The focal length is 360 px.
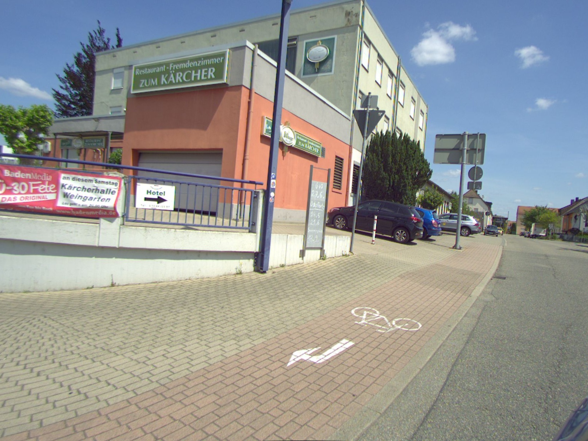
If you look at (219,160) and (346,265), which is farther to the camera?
(219,160)

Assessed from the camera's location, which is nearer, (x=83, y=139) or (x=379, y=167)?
(x=83, y=139)

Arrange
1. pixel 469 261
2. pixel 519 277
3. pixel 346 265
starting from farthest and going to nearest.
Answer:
pixel 469 261
pixel 519 277
pixel 346 265

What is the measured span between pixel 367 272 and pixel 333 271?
70 centimetres

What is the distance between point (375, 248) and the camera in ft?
35.4

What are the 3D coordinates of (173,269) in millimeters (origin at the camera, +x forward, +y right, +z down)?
(6437, -2095, 824)

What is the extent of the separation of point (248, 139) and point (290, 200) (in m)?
3.39

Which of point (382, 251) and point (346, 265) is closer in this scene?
point (346, 265)

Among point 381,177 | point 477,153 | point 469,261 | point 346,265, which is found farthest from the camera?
point 381,177

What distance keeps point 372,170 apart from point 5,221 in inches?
629

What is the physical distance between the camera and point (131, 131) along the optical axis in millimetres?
13675

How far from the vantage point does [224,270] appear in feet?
22.4

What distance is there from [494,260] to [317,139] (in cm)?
794

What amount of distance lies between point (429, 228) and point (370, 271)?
9956mm

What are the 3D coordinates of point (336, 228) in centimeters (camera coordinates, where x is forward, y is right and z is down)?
(1473, 174, 32)

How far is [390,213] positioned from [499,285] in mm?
6296

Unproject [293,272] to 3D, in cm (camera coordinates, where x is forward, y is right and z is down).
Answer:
(703, -1, 96)

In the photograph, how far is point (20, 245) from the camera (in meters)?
5.99

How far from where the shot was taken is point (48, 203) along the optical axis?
5948 millimetres

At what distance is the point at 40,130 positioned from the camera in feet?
79.3

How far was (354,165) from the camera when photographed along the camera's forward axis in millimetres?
19824

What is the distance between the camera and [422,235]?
46.2ft

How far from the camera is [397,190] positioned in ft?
61.9
